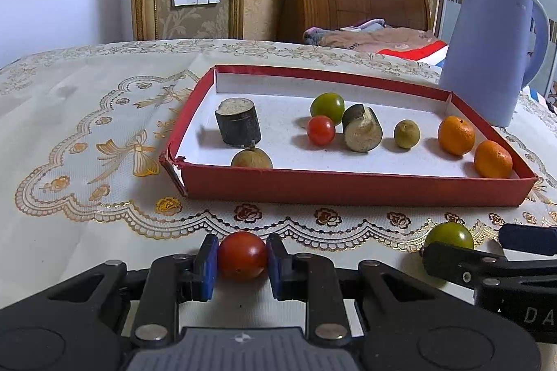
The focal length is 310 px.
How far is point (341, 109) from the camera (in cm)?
28.1
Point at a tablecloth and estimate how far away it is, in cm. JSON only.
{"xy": [40, 183], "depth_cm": 21.3}
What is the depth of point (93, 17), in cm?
77.4
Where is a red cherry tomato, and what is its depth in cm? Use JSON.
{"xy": [243, 255], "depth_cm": 13.3}
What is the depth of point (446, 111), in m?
0.344
